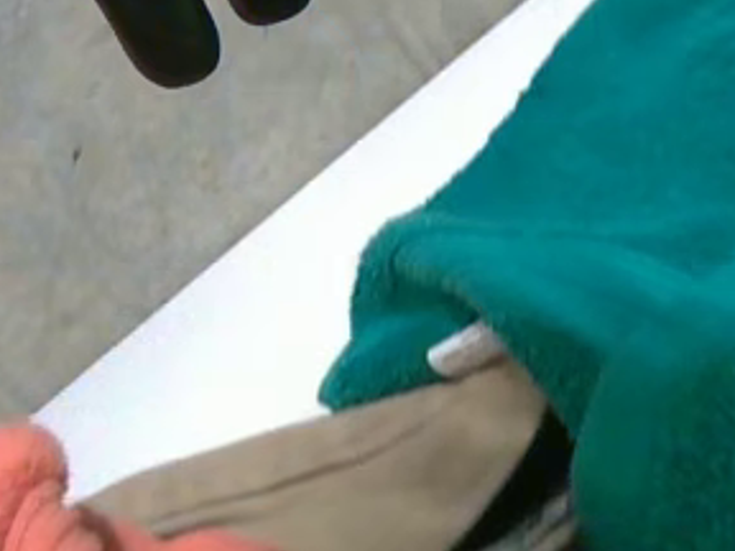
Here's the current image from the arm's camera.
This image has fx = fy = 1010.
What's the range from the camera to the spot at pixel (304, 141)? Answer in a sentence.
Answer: The spot at pixel (304, 141) is at a depth of 64.5 cm.
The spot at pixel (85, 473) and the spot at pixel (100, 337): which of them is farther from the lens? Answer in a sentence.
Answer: Between the spot at pixel (85, 473) and the spot at pixel (100, 337), the one lying at greater depth is the spot at pixel (100, 337).
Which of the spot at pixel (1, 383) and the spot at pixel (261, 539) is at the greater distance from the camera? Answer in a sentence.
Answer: In terms of distance to the camera, between the spot at pixel (1, 383) and the spot at pixel (261, 539) the larger belongs to the spot at pixel (1, 383).
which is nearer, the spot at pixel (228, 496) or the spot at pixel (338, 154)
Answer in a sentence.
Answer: Comparing how far the spot at pixel (228, 496) and the spot at pixel (338, 154) are from the camera, the nearer is the spot at pixel (228, 496).
